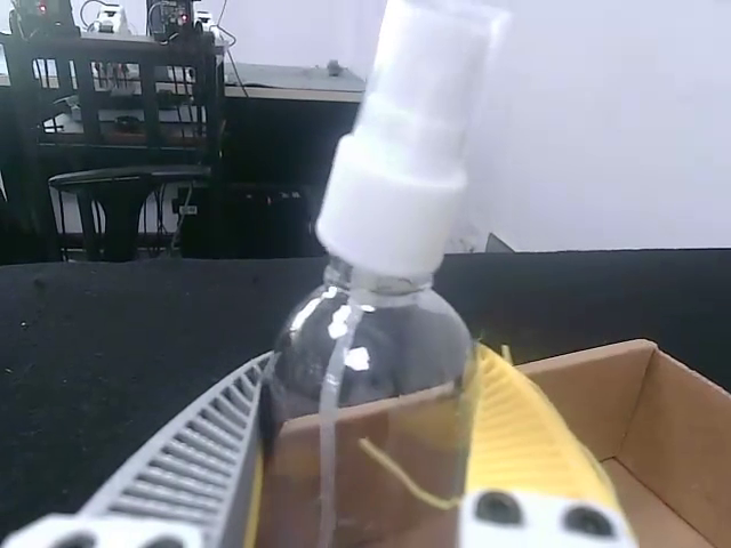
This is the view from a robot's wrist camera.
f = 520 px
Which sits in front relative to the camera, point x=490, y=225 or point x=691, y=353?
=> Point x=691, y=353
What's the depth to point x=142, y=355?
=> Approximately 25.3 cm
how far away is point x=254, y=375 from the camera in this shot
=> Approximately 11.1 cm
